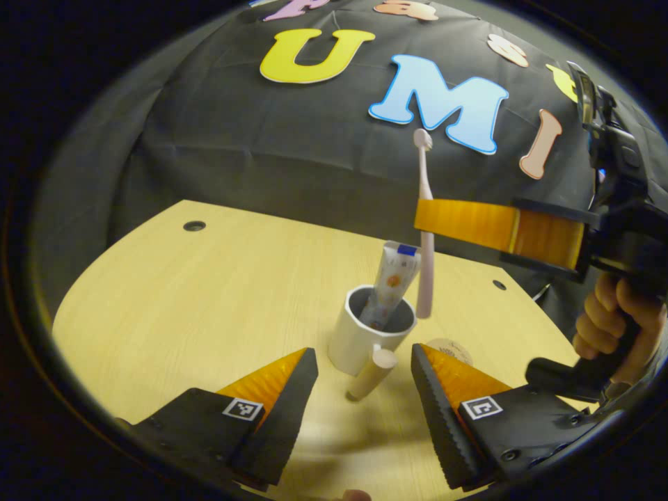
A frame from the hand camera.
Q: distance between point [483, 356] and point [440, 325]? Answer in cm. about 11.2 cm
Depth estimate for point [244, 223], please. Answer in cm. about 54.9 cm
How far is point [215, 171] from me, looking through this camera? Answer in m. about 0.547 m
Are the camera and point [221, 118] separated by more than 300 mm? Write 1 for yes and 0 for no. 1
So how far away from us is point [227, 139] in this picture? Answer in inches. about 19.5 in
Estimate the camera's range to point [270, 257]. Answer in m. about 0.431 m
